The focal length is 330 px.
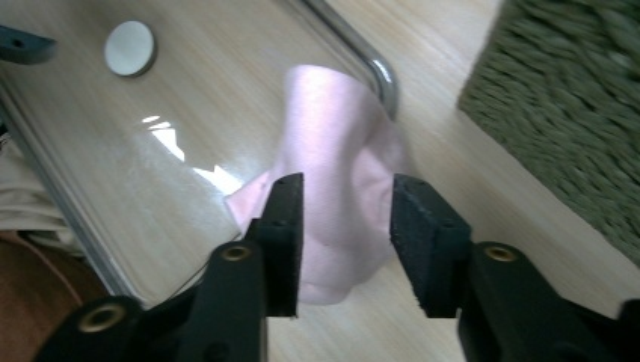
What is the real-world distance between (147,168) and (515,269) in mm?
199

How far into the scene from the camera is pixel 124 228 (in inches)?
7.87

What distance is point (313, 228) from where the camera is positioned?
0.446 feet

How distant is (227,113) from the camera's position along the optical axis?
0.190 m

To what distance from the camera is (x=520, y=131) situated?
129 mm

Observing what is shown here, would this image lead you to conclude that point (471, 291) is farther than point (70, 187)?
No

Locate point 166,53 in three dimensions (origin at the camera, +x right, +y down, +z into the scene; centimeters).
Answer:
(-9.5, -7.9, 20.3)

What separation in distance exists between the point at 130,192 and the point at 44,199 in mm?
95

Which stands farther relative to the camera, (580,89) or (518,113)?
(518,113)

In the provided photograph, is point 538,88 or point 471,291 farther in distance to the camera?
point 538,88

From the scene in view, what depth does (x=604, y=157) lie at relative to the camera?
9.9 centimetres

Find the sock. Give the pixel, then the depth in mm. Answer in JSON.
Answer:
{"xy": [332, 174], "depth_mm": 139}

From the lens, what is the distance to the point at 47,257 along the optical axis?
0.741 feet

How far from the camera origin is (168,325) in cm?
6.2

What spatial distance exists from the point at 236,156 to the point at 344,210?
7.9cm

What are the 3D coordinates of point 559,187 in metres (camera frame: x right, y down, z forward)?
(0.103, 0.003, 0.139)

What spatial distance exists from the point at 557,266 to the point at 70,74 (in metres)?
0.305

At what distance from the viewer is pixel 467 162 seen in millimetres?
159
